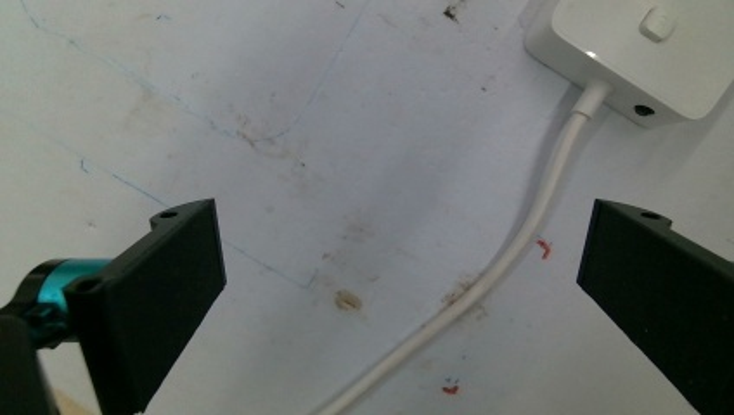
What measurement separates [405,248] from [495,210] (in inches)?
2.09

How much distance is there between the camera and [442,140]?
202 millimetres

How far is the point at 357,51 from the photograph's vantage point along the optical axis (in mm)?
200

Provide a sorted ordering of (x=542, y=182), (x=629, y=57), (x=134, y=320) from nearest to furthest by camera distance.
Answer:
(x=134, y=320) → (x=629, y=57) → (x=542, y=182)

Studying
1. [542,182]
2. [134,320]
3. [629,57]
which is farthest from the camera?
[542,182]

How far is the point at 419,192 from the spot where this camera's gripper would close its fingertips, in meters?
0.095

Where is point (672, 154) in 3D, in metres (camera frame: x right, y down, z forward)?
(0.165, -0.028, 0.200)

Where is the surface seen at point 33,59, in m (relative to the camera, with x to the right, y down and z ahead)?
(-0.182, -0.081, 0.204)

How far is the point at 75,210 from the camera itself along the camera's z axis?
0.686ft

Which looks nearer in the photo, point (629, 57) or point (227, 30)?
point (629, 57)

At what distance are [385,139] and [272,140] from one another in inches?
2.41

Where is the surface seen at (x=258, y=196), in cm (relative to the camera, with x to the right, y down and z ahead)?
(-5.9, -0.6, 20.6)

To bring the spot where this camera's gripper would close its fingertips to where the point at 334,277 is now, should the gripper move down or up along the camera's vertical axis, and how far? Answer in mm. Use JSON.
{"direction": "down", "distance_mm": 33}

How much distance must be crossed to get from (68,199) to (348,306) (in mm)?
169

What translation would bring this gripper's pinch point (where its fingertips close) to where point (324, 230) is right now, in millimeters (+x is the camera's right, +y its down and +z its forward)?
(-33, 7, 94)

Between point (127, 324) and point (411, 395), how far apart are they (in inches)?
7.29

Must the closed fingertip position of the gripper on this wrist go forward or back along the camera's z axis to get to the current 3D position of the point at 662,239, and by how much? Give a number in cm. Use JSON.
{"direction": "back", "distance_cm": 3.7}

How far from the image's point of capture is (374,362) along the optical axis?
211 millimetres

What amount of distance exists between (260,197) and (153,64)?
9.3 centimetres

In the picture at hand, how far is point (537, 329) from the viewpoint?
0.208 m

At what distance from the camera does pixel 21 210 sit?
0.689ft

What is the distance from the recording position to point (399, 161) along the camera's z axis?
0.667ft

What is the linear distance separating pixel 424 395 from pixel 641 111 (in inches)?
7.38

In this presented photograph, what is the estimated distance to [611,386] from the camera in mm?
209

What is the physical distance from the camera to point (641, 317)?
0.268ft

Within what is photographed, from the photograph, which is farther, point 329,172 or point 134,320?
point 329,172
